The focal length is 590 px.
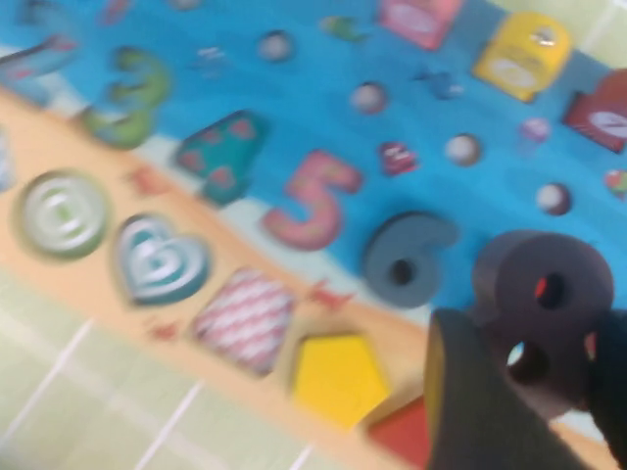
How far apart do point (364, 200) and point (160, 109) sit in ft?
0.29

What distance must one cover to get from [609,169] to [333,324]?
0.12 meters

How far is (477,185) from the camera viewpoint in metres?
0.23

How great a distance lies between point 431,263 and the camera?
225mm

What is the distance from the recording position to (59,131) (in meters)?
0.24

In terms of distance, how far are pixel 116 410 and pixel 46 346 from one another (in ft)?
0.12

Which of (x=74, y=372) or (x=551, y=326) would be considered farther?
(x=74, y=372)

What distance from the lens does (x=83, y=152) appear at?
238 mm

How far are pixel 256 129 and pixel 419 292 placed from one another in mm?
90

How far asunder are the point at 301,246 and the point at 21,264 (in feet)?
0.37

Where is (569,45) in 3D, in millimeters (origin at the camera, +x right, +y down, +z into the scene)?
(102, -76, 230)

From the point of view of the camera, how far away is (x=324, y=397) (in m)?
0.23

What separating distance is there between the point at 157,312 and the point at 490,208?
0.14m

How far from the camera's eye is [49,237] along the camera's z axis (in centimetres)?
23.8

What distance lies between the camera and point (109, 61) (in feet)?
0.78

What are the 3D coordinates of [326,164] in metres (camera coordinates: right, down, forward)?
(0.008, -0.030, 0.232)

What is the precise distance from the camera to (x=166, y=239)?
23.5 cm

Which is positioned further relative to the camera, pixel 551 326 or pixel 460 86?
pixel 460 86

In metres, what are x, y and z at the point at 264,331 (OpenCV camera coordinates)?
(-0.016, 0.035, 0.231)

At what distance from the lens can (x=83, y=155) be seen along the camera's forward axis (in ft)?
0.78
